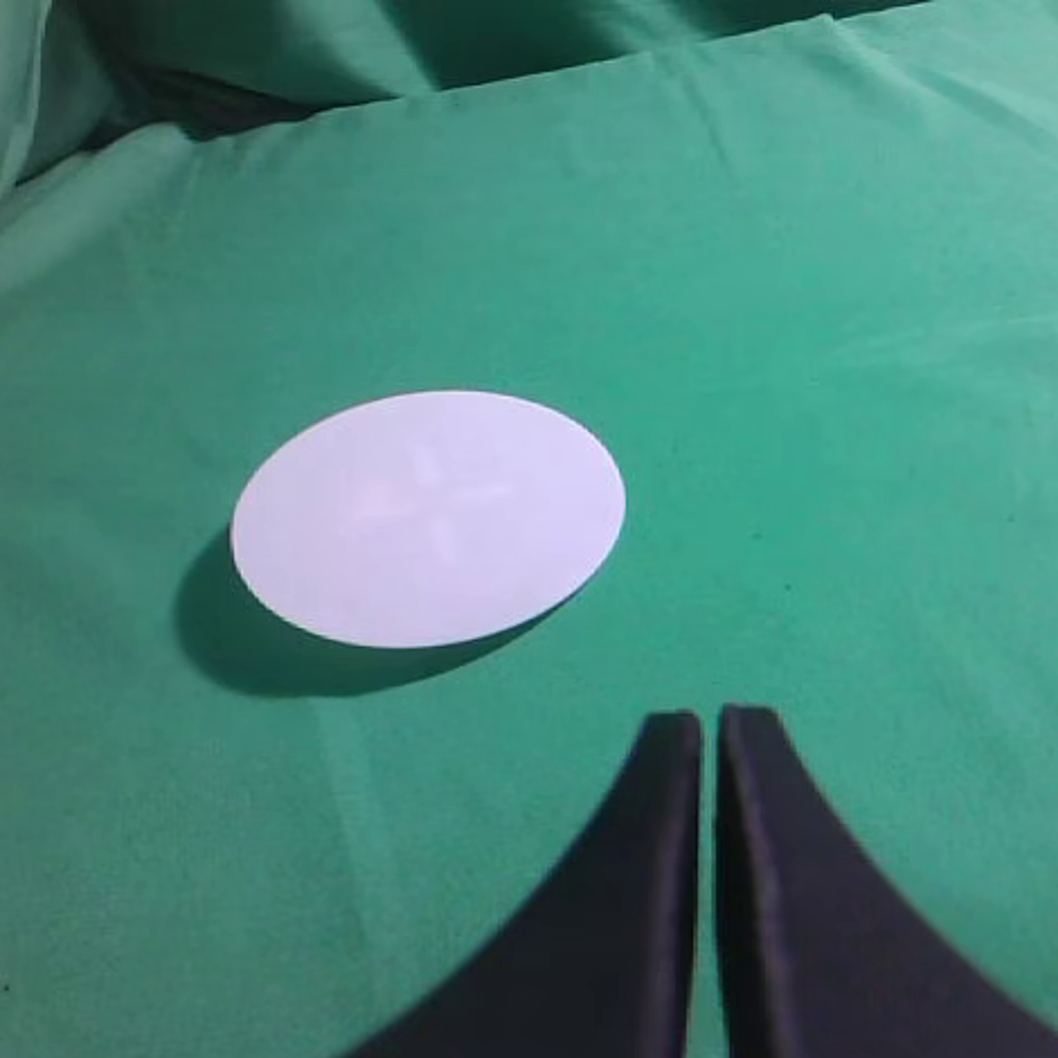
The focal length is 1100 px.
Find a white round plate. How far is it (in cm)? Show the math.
Location: (426, 518)
Edge pixels: (233, 543), (624, 494)
Size in the image = √((624 − 233)² + (543 − 494)²) = 394 px
Actual size ≈ 11.9 cm
Distance = focal length × actual size ÷ size in the image = 1100 × 11.9 ÷ 394 = 33.2 cm
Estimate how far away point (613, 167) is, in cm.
55.5
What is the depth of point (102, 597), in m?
0.348
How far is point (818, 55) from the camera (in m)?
0.640
